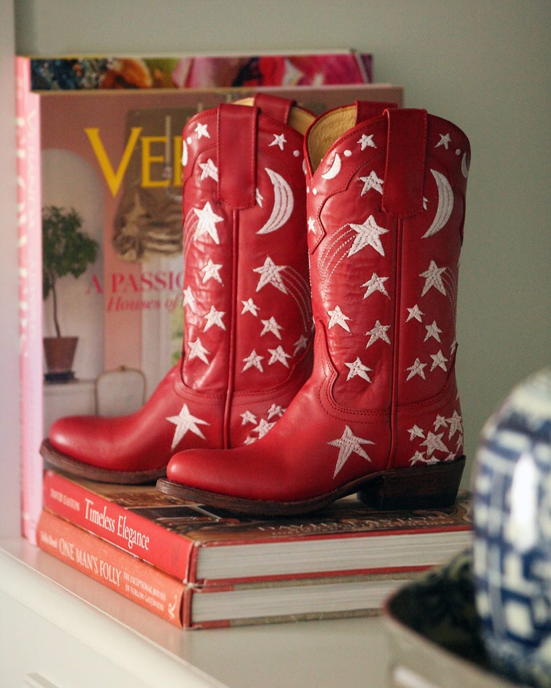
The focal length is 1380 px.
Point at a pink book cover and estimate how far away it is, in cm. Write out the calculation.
Position in the image: (29, 301)
Edges: (19, 60), (33, 542)
Apparent span = √((33 − 19)² + (542 − 60)²) = 482 px
True span ≈ 34.6 cm
Depth = focal length × true span ÷ apparent span = 1380 × 34.6 ÷ 482 = 99.1 cm
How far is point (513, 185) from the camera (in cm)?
104.6
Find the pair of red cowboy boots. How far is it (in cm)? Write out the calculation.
Position in the image: (272, 316)
Edges: (235, 509), (383, 103)
Apparent span = √((383 − 235)² + (509 − 103)²) = 432 px
True span ≈ 25.6 cm
Depth = focal length × true span ÷ apparent span = 1380 × 25.6 ÷ 432 = 81.8 cm
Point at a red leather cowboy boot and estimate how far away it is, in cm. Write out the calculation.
Position in the image: (364, 329)
Edges: (320, 506), (419, 112)
Apparent span = √((419 − 320)² + (506 − 112)²) = 406 px
True span ≈ 23.7 cm
Depth = focal length × true span ÷ apparent span = 1380 × 23.7 ÷ 406 = 80.6 cm
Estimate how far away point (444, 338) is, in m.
0.827
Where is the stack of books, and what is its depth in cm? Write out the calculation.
Position in the image: (240, 552)
Edges: (40, 542), (460, 549)
Apparent span = √((460 − 40)² + (549 − 542)²) = 420 px
True span ≈ 23.2 cm
Depth = focal length × true span ÷ apparent span = 1380 × 23.2 ÷ 420 = 76.2 cm
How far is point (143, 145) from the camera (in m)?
0.982
